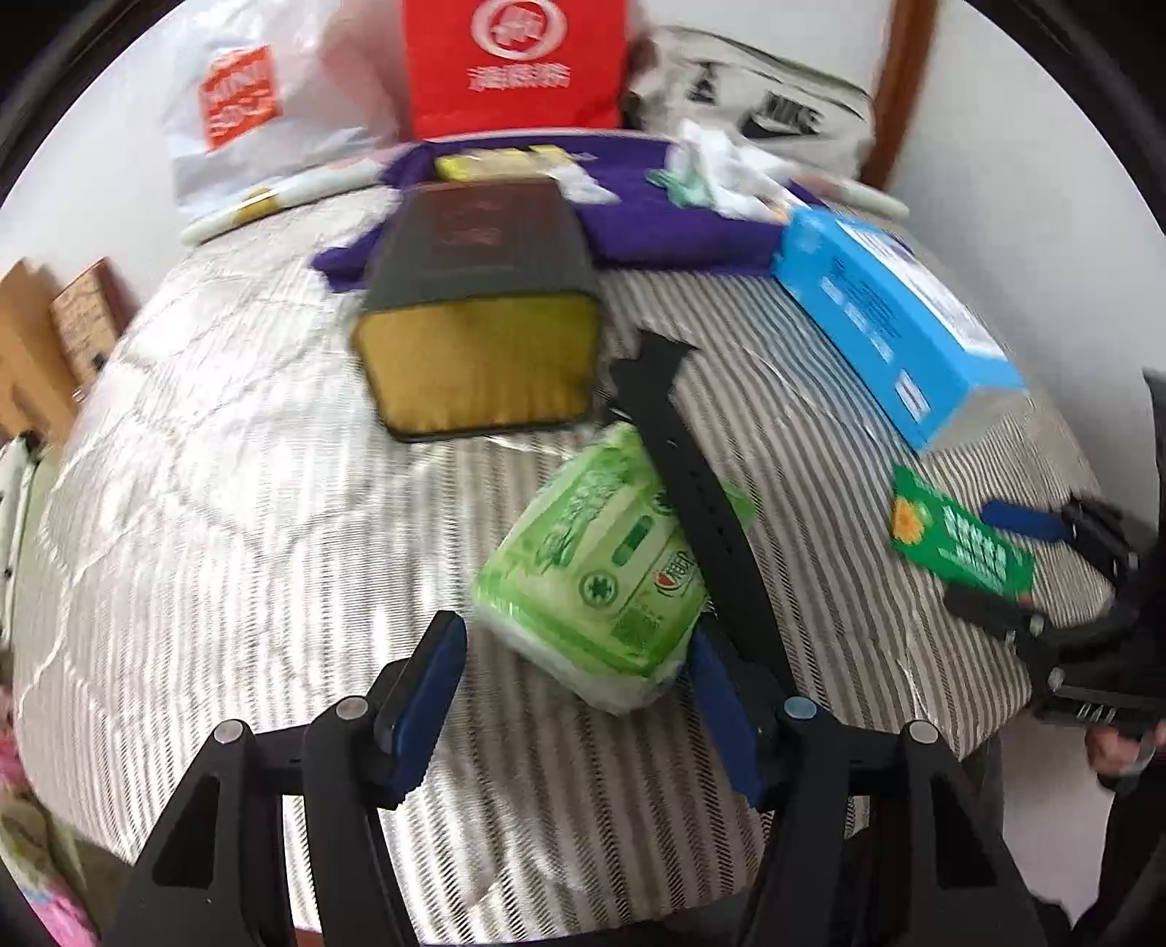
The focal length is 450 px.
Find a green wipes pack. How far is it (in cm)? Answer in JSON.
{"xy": [592, 586], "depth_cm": 11.2}
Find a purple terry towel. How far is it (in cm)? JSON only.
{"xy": [641, 232], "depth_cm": 21.3}
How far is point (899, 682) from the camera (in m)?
0.13
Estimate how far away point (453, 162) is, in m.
0.24
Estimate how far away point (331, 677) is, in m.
0.12
